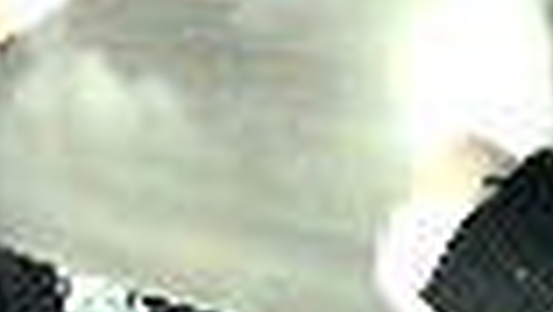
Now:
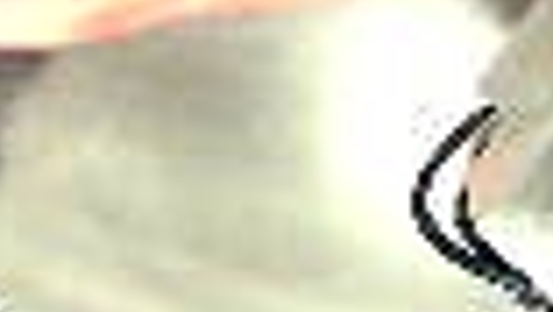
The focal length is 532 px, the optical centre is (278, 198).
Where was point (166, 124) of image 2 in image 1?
[175, 61]
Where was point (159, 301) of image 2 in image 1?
[185, 227]
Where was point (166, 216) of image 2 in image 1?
[183, 145]
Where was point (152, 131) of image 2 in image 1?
[164, 69]
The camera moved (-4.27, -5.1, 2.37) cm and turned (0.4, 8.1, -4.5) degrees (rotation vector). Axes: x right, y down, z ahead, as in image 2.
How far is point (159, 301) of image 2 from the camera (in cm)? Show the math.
Match in image 1: (185, 227)
Lens distortion: small
With the camera's turn undone = (185, 227) rotated by (-0.4, -8.1, 4.5) degrees = (103, 221)
Disparity in y = 221 − 301 = -80 px
Pixels from centre = 221 − 198 = 23 px
Depth = (focal length × move down − pixels from centre × move ahead) ÷ disparity = (532 × (-5.1) − 23 × 2.37) ÷ (-80) = (-2713.2 − 54.51) ÷ (-80) = -2767.71 ÷ (-80) = 34.6 cm
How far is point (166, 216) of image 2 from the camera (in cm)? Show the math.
Match in image 1: (183, 145)
Lens distortion: small
With the camera's turn undone = (183, 145) rotated by (-0.4, -8.1, 4.5) degrees = (108, 136)
Disparity in y = 136 − 216 = -80 px
Pixels from centre = 136 − 198 = -62 px
Depth = (focal length × move down − pixels from centre × move ahead) ÷ disparity = (532 × (-5.1) − (-62) × 2.37) ÷ (-80) = (-2713.2 − (-146.94)) ÷ (-80) = -2566.26 ÷ (-80) = 32.1 cm
